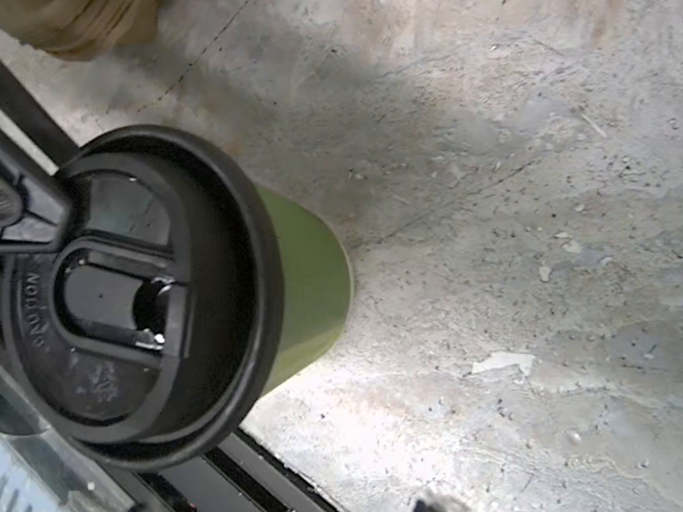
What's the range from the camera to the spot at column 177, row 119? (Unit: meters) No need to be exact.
Approx. 0.29m
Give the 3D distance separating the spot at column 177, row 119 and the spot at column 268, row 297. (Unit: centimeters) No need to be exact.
Approx. 17cm
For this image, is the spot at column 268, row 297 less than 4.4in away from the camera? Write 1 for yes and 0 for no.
0
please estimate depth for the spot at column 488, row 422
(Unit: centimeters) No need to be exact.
Approx. 24cm
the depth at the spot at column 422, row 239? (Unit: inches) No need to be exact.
Approx. 10in
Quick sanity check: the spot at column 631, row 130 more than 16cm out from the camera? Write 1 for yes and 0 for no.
1
